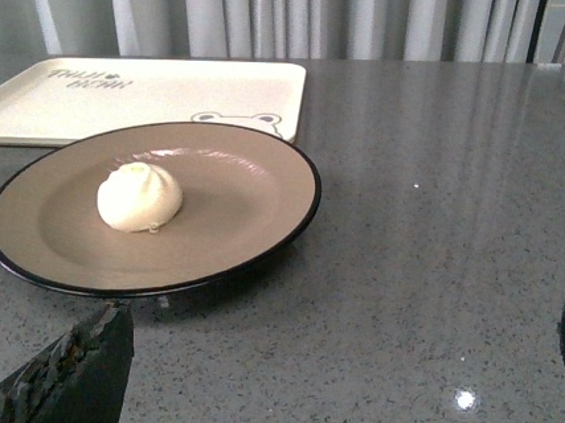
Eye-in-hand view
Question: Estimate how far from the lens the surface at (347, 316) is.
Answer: 32.5 cm

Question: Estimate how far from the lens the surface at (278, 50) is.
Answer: 79.5 cm

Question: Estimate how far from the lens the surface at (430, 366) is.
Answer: 29.0 cm

